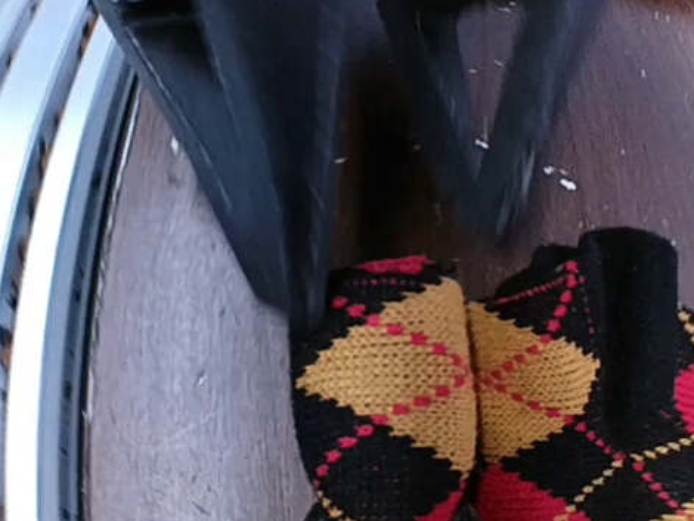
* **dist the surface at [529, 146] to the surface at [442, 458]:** 64 mm
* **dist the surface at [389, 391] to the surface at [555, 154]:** 94 mm
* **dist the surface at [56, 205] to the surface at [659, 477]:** 167 mm
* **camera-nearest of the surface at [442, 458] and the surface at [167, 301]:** The surface at [442, 458]
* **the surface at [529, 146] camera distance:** 98 mm
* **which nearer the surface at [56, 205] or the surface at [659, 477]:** The surface at [659, 477]
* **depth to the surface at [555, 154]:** 135 mm
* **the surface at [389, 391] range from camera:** 79 mm
